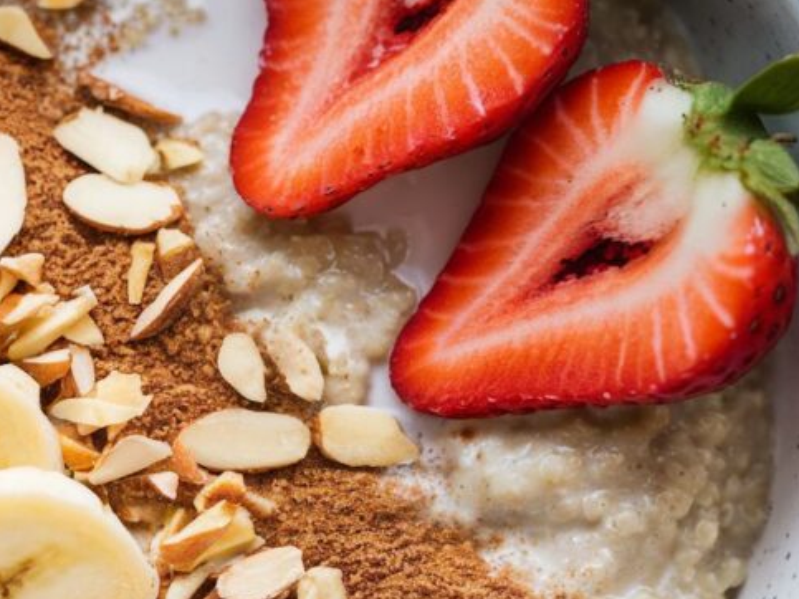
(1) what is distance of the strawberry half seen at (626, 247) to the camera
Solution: 0.281 m
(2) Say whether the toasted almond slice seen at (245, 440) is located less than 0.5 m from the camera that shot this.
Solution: yes
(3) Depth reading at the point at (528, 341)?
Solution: 0.282 m
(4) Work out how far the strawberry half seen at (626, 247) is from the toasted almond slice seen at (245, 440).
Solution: 0.045 m
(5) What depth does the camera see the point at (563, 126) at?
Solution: 0.283 m
